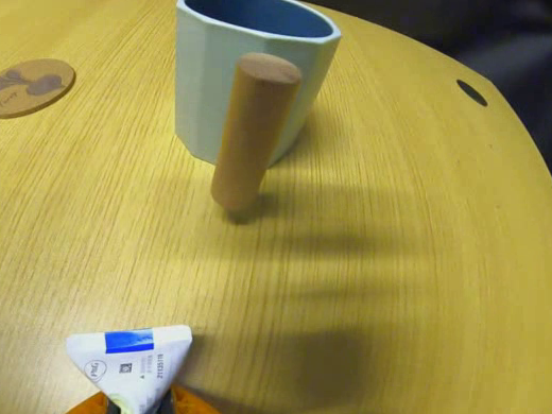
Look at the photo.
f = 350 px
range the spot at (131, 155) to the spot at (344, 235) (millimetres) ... 139
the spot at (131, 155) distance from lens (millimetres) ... 192
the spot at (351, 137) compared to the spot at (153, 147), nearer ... spot at (153, 147)
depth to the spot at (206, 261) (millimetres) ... 167
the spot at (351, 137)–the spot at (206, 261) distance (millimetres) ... 159
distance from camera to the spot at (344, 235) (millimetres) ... 202
